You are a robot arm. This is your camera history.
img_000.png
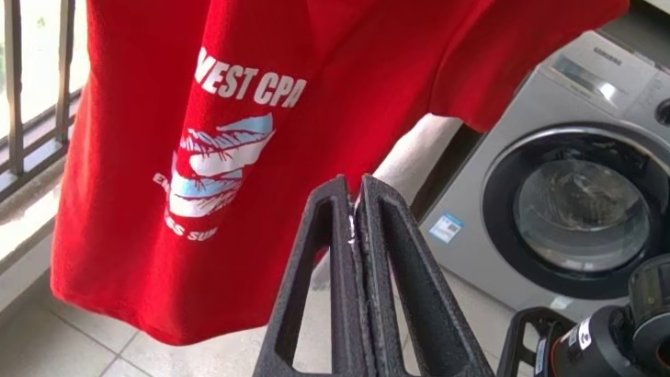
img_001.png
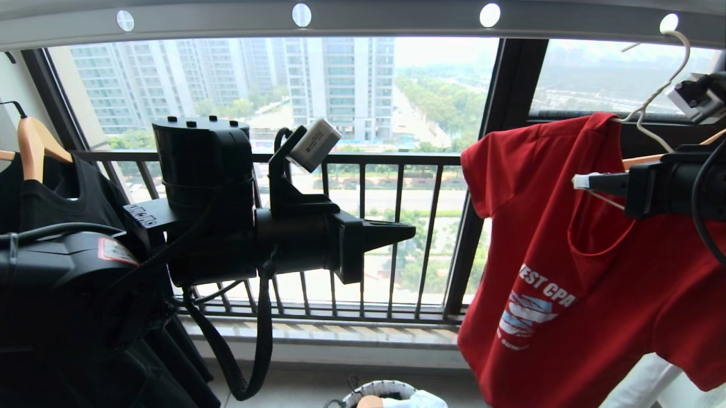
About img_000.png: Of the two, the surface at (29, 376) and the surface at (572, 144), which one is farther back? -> Farther: the surface at (572, 144)
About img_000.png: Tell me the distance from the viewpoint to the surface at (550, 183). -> Looks like 153 centimeters.
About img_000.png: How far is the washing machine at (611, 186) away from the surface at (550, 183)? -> Estimated: 14 centimeters.
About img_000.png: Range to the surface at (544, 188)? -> Roughly 154 centimeters.
